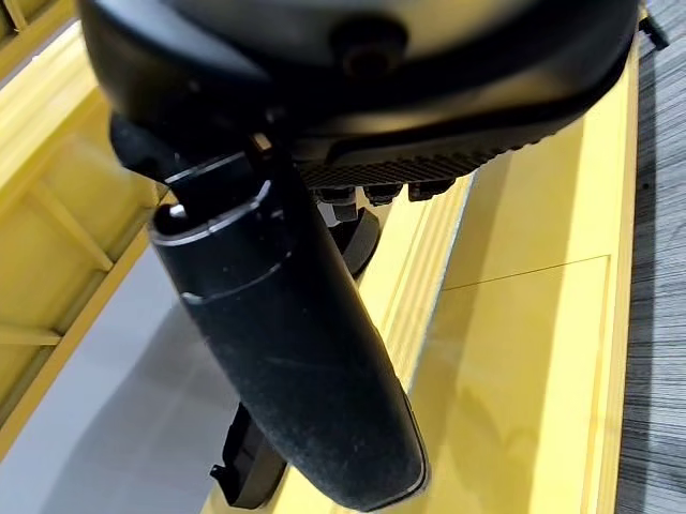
**Of point (x=564, y=211) and point (x=421, y=469), which sits deeper in the scene? Answer in a sentence.**
The farther one is point (x=564, y=211).

**Figure out the depth difference between point (x=617, y=162) and the closer point (x=306, y=366)
Measure in m. Tell me briefly.**
0.598 m.

**Is point (x=459, y=36) or is point (x=368, y=412) the farther one from the camera? Answer in a sentence.**
Point (x=368, y=412) is farther.

**I'm wondering how far point (x=564, y=211) is from point (x=459, y=36). Measure in m. Answer in a sentence.**
The distance is about 0.816 m.

